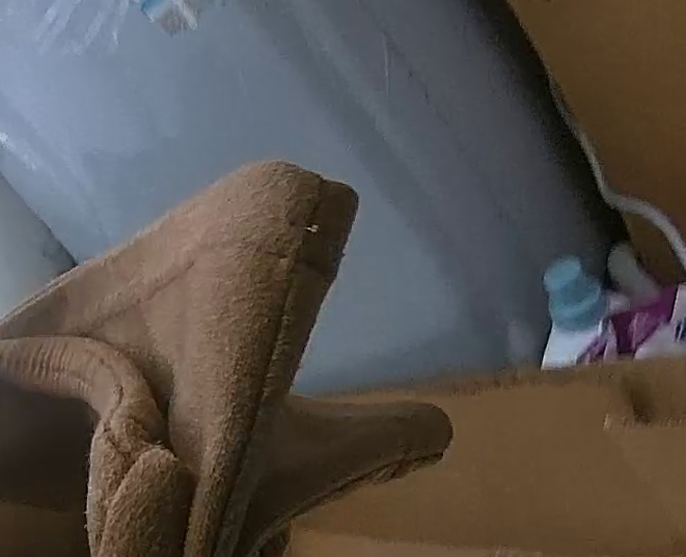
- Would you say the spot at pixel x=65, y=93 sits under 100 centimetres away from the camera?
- yes
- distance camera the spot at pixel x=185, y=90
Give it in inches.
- The camera is 25.2 inches from the spot at pixel x=185, y=90.
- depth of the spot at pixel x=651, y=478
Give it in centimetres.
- Roughly 56.4 centimetres.
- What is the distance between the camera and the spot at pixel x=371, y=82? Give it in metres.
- 0.619 metres from the camera.
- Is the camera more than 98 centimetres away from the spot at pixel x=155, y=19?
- no
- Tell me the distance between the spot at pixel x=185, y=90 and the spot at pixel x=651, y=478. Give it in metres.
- Roughly 0.490 metres in a straight line.
